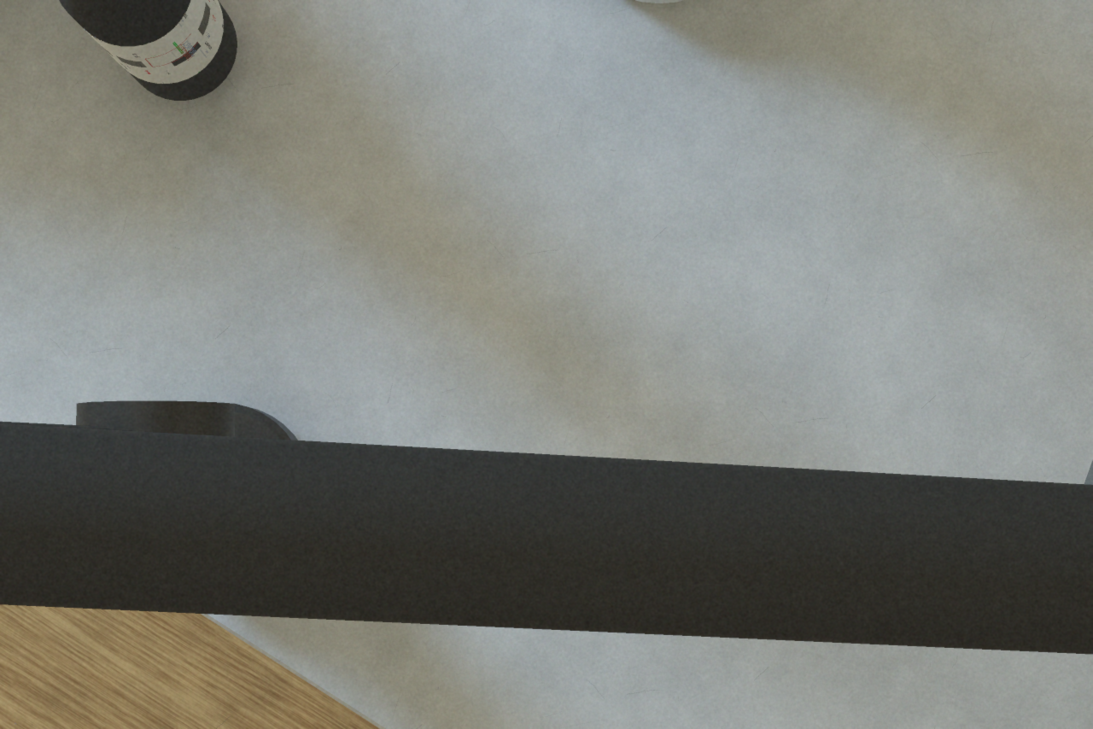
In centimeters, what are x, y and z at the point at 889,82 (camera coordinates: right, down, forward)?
(18.3, -15.0, 92.6)

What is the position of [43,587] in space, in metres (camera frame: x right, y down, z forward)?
(-0.139, 0.062, 0.482)

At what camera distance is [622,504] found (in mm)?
495

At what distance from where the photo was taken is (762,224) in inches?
36.27

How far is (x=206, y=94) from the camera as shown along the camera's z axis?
0.926 metres

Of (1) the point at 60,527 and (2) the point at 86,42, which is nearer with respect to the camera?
(1) the point at 60,527

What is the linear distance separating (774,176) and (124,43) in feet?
1.118

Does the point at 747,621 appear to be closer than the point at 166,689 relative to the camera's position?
Yes

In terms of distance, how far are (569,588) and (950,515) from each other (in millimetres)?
114

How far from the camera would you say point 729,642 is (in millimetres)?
906

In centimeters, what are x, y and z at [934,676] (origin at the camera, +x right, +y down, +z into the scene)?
(20.2, 16.2, 90.5)

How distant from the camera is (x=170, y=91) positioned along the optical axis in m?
0.905

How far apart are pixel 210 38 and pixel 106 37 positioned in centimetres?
7.9

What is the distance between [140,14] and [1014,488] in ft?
1.503

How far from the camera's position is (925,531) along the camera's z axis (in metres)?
0.502

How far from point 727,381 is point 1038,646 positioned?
408mm

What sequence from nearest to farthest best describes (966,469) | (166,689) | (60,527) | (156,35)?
(60,527) < (156,35) < (966,469) < (166,689)

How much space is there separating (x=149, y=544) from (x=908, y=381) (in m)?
0.532

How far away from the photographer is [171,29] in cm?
81.1

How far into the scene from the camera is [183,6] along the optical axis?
0.805 meters

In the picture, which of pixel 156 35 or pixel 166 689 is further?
pixel 166 689

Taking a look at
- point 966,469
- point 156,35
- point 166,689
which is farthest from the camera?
point 166,689

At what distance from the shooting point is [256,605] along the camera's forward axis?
0.491 metres
